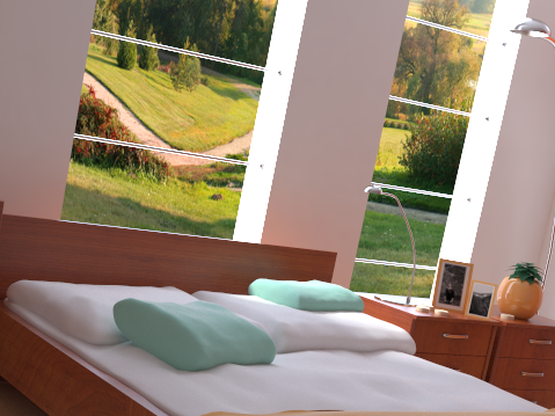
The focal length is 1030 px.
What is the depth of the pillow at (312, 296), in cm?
366.6
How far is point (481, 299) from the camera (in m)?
3.83
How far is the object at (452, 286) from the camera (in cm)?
390.4
